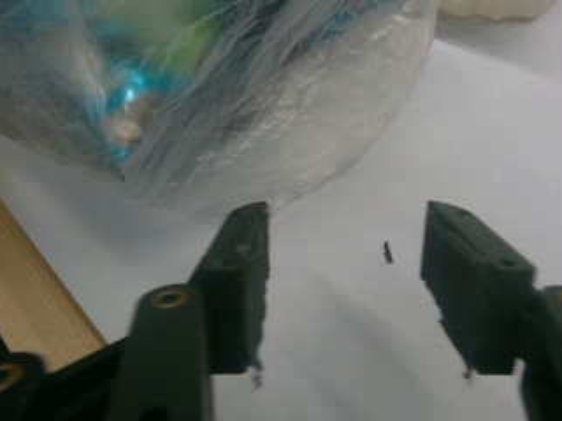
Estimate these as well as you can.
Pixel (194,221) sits 17.9 cm from the camera.
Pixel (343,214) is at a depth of 17.2 cm.
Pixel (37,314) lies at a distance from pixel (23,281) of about 1.9 cm.
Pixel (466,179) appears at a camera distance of 17.3 cm.
